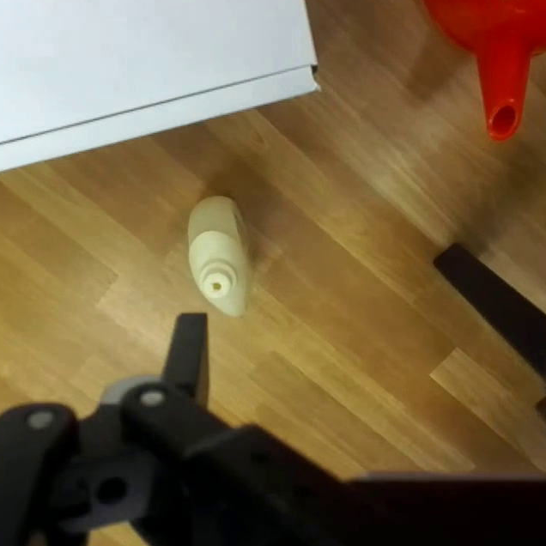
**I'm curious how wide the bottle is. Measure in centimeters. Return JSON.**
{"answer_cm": 3.0}

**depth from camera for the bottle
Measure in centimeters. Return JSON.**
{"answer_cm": 30.5}

